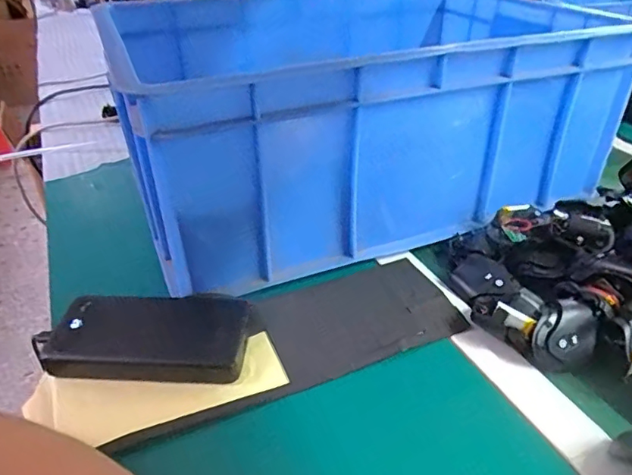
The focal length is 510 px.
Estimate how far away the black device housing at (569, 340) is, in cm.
38.7
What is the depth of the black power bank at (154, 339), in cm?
40.4
